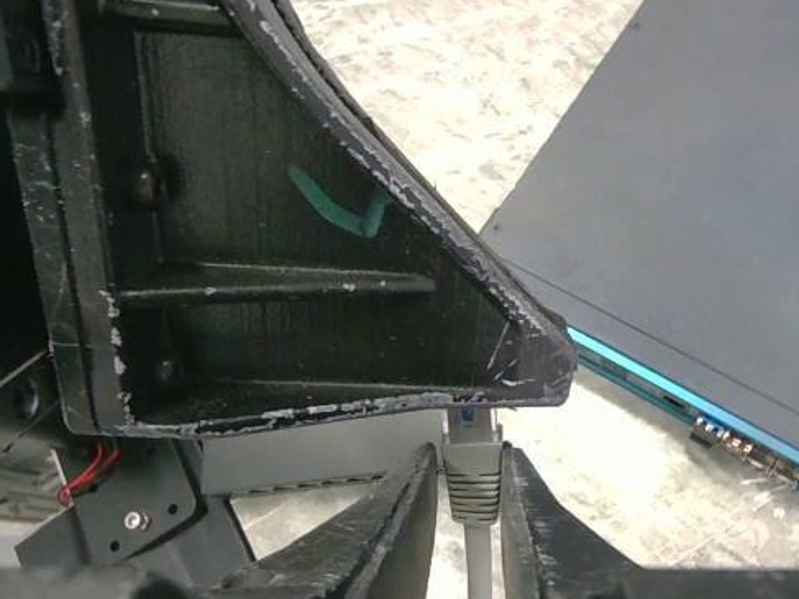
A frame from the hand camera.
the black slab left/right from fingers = Right: 148 mm.
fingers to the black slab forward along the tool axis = 210 mm.
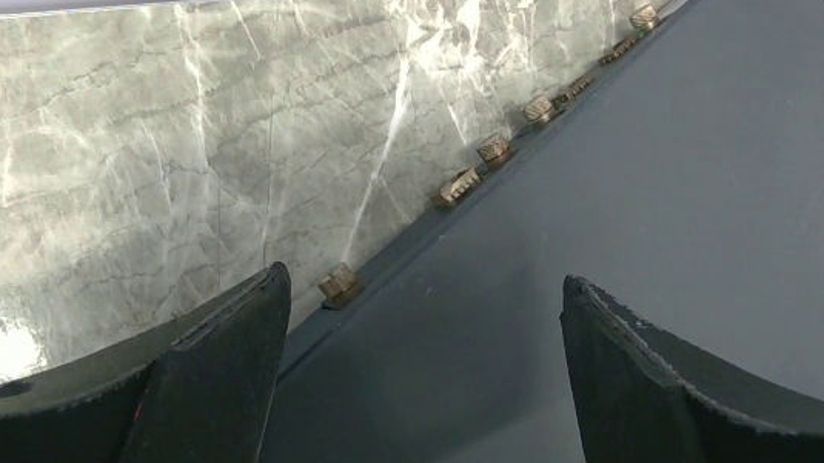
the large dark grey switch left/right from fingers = Right: 107 mm.
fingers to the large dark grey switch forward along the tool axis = 68 mm.
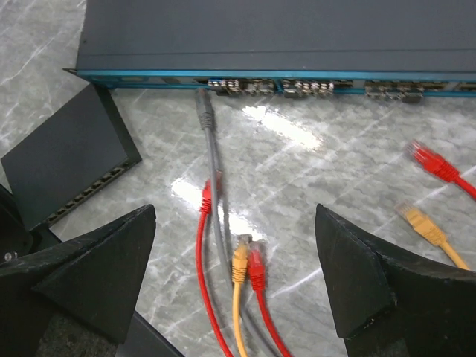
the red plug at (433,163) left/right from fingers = Right: 154 mm.
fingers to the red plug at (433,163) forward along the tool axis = 74 mm.
